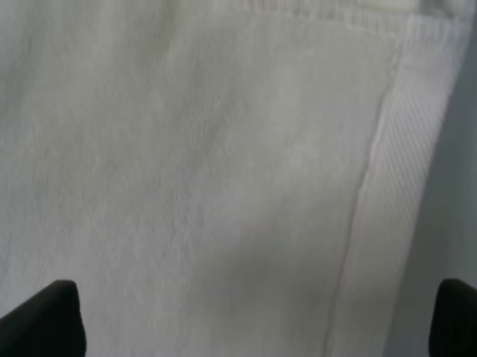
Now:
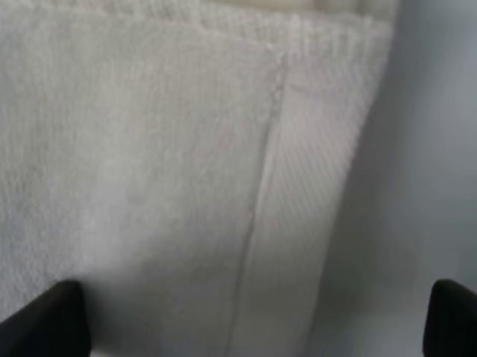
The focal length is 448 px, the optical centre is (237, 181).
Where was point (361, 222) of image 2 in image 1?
[443, 190]
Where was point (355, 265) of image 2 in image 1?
[437, 226]
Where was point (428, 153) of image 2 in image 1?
out of view
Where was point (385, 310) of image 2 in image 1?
[462, 270]
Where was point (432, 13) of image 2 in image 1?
out of view
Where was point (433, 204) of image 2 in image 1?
out of view
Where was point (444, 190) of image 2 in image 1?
out of view
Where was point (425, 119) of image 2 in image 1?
out of view
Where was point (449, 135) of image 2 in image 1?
out of view
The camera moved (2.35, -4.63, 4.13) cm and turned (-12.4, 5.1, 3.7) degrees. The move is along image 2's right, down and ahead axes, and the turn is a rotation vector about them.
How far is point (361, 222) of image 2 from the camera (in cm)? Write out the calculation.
Same point in image 1: (443, 190)
Lens distortion: small
With the camera's turn undone = (443, 190) rotated by (12.4, -5.1, -3.7) degrees = (397, 81)
Shift in y = 81 - 222 = -141 px
Pixels from centre = 81 - 181 = -100 px
Depth = (focal length * move down - pixels from centre * move ahead) / shift = (448 * (-4.63) - (-100) * 4.13) / (-141) = (-2074.24 - (-413)) / (-141) = -1661.24 / (-141) = 11.8 cm
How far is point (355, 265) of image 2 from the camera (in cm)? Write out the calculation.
Same point in image 1: (437, 226)
Lens distortion: small
With the camera's turn undone = (437, 226) rotated by (12.4, -5.1, -3.7) degrees = (391, 117)
Shift in y = 117 - 265 = -148 px
Pixels from centre = 117 - 181 = -64 px
Depth = (focal length * move down - pixels from centre * move ahead) / shift = (448 * (-4.63) - (-64) * 4.13) / (-148) = (-2074.24 - (-264.32)) / (-148) = -1809.92 / (-148) = 12.2 cm
